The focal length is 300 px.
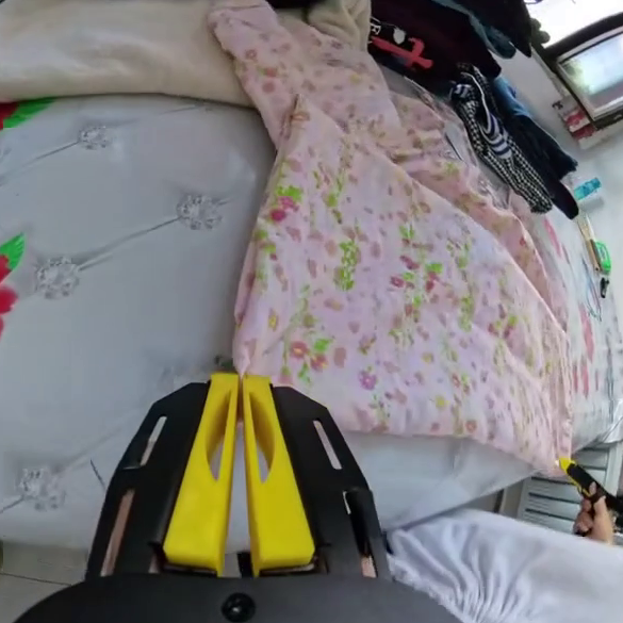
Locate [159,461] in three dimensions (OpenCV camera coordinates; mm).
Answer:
(-41, 40, 67)

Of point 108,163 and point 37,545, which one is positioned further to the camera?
point 108,163

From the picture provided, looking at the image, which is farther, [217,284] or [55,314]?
[217,284]

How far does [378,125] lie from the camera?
35.3 centimetres

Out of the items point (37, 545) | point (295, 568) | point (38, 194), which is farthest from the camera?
point (38, 194)

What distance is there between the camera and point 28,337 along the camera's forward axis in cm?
13.8

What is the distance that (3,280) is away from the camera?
0.452 ft

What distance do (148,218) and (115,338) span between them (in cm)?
9.6

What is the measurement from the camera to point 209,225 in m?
0.227

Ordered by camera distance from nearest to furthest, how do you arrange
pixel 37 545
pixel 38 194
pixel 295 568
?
pixel 295 568, pixel 37 545, pixel 38 194

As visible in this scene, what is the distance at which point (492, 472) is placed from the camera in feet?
1.165

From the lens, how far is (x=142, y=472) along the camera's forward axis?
0.062m

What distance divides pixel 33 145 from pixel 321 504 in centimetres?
32.6

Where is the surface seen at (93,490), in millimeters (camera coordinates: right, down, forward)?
(-138, 111, 133)

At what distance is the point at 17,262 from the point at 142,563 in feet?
0.730

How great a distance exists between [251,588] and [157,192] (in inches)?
10.00

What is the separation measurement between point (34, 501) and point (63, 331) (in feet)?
0.390

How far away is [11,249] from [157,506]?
22.3cm

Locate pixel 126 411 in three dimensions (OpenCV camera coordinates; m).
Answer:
(-0.119, 0.062, 0.160)

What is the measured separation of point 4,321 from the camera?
0.132 m

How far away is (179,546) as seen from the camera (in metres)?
0.047

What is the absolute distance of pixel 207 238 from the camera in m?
0.223
